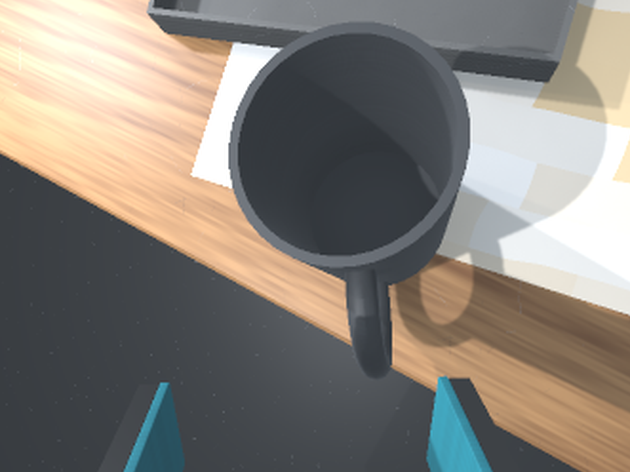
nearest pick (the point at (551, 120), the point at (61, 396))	point at (551, 120)
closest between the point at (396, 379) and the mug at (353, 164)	mug at (353, 164)
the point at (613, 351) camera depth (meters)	0.203
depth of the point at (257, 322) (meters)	1.027
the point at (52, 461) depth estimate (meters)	1.077
